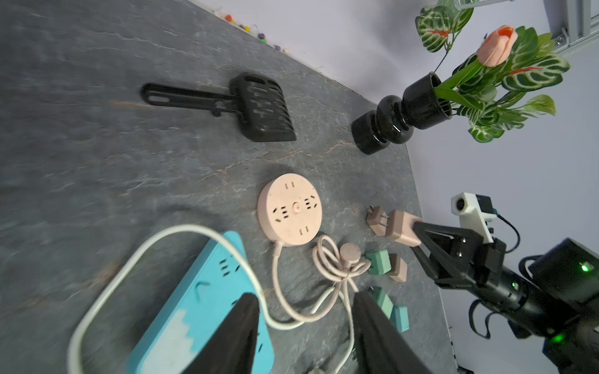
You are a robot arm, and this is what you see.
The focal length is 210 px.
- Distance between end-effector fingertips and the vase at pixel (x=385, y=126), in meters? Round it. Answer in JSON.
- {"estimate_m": 0.42}
